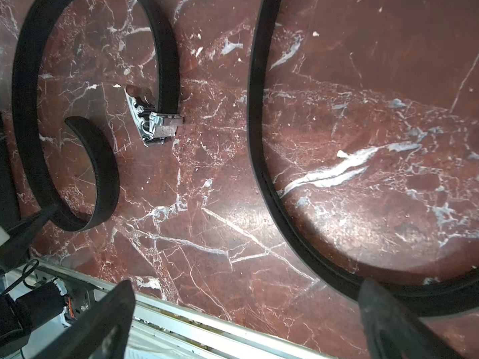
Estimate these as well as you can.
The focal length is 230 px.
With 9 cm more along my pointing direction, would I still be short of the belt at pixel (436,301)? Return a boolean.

false

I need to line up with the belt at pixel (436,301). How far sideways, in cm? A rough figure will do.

About 15 cm right, I think.

